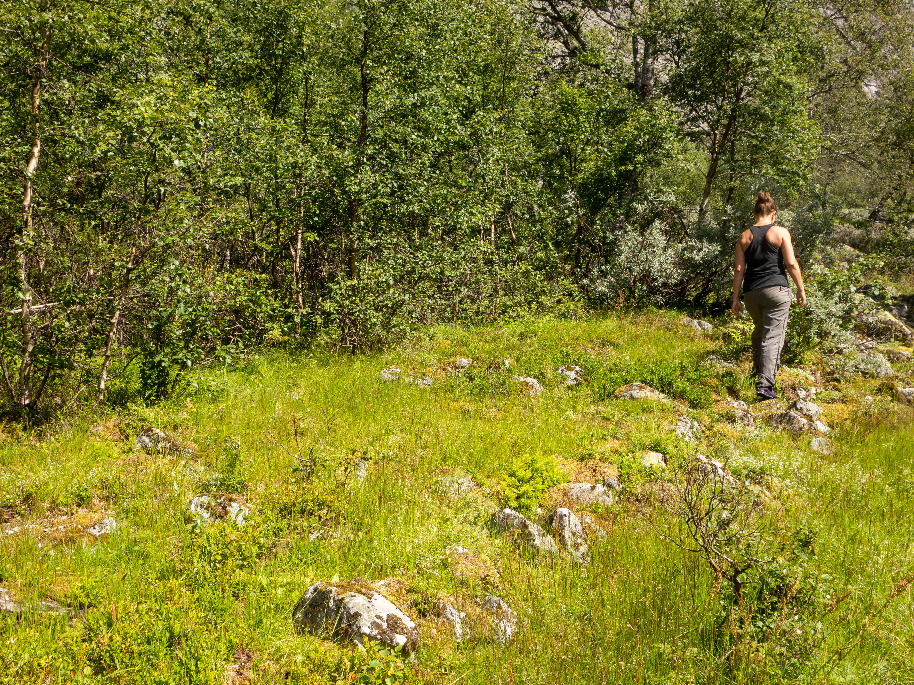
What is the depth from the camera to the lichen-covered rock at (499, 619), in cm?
349.0
